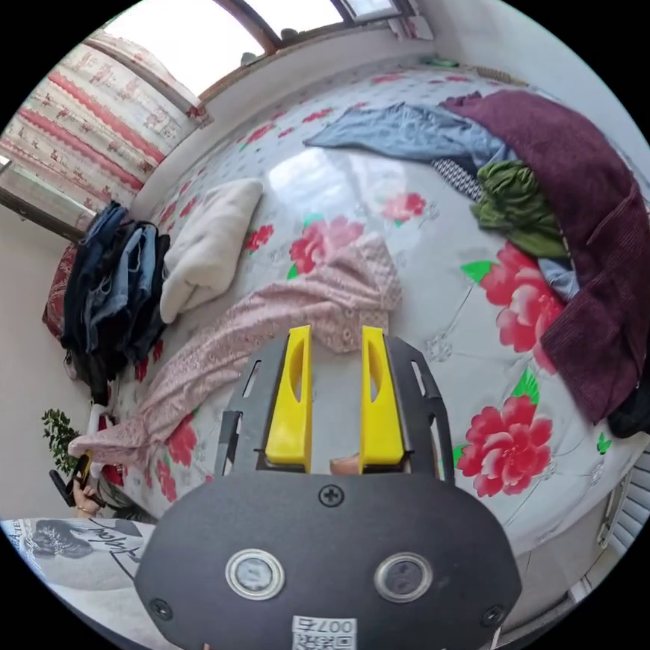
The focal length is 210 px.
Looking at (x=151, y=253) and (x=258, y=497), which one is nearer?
(x=258, y=497)

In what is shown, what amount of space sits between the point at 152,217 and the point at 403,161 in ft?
6.210

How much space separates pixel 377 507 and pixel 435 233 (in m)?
0.374

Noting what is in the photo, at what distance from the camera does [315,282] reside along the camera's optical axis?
328mm

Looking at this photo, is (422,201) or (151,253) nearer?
(422,201)

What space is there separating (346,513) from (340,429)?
10.04 inches

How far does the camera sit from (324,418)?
0.943 feet

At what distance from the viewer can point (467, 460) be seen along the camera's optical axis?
194 mm

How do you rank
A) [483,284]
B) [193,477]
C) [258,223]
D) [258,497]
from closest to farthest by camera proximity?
[258,497], [483,284], [193,477], [258,223]

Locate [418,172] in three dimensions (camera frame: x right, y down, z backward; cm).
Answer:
(19.9, -32.7, -35.6)

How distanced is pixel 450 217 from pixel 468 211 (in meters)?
0.041

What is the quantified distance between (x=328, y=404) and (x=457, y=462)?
0.197 meters

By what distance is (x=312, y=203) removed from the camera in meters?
0.446

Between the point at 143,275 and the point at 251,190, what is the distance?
380 mm

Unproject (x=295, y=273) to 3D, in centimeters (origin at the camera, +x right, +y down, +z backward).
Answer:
(-5.7, -10.1, -39.7)

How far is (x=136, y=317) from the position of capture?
18.99 inches

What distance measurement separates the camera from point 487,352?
0.226 meters

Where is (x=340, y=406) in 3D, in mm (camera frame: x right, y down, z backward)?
(22, 115, -285)

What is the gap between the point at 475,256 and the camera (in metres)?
0.266

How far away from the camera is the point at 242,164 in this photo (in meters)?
0.738

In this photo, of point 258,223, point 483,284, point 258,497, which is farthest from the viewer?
point 258,223

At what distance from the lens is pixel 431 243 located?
30.3 cm

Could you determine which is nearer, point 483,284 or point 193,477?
point 483,284
